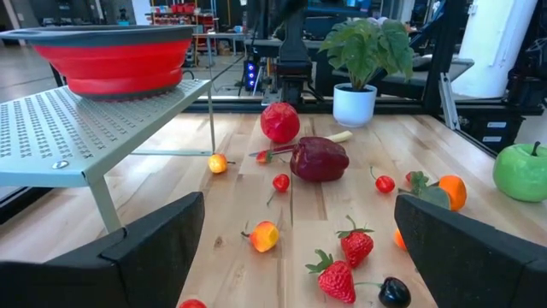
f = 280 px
[INFO] fingertip approach offset of the fruit at 521,161: 0.25 metres.
[INFO] gripper-frame in-plane gripper move to the strawberry at 335,279: 0.04 metres right and 0.13 metres down.
[INFO] lateral correction for the fruit at 521,161: Right.
[INFO] the strawberry at 335,279 observed depth: 0.24 metres.
